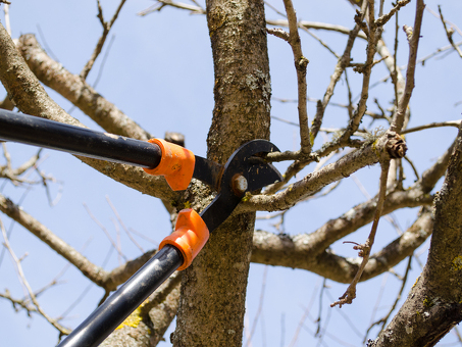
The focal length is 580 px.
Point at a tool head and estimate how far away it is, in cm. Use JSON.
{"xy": [241, 180], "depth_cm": 61.7}
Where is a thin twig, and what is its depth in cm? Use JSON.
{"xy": [368, 242], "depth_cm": 51.1}
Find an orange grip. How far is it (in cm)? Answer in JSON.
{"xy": [188, 236], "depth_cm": 56.8}
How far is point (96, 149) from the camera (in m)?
0.53
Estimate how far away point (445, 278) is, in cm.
54.8
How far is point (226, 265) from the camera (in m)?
0.64
